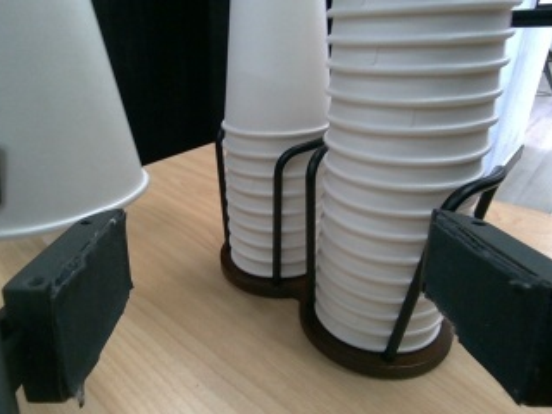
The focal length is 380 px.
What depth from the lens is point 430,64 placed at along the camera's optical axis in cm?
16.9

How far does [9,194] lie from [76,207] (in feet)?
0.072

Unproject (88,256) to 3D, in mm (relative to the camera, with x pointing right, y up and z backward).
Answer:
(-37, -10, -71)

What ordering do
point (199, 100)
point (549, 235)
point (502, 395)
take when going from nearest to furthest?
point (502, 395), point (549, 235), point (199, 100)

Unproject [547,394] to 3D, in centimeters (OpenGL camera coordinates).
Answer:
(4.7, -3.3, -7.0)

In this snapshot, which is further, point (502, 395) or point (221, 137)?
point (221, 137)

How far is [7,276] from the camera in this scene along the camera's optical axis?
33.4 cm

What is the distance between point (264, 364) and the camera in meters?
0.252

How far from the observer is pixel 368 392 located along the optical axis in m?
0.236

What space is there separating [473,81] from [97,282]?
175 millimetres

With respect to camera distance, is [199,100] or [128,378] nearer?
[128,378]

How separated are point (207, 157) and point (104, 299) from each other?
0.539m

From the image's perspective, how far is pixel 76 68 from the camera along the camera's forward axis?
0.127 meters

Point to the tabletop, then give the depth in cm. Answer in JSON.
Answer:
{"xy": [197, 344], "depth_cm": 26.7}

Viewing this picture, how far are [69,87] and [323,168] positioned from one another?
16.9 centimetres

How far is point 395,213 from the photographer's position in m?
0.199

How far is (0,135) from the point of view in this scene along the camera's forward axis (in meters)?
0.116

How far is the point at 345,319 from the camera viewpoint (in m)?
0.246
